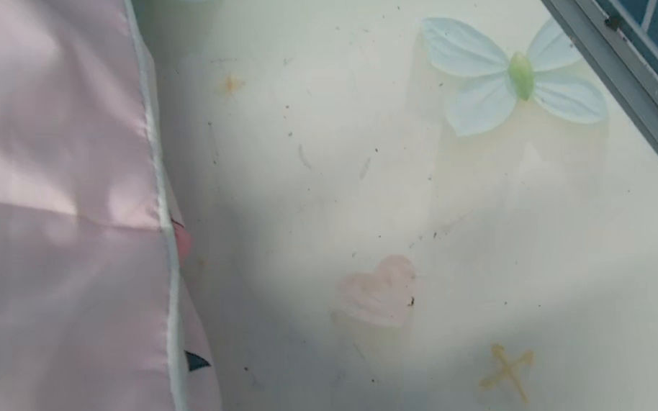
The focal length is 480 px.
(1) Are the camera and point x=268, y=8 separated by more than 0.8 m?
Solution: No.
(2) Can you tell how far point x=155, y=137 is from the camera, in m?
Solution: 0.208 m.
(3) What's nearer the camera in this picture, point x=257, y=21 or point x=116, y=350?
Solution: Point x=116, y=350.
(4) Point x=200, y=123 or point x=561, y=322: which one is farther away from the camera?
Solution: Point x=200, y=123.
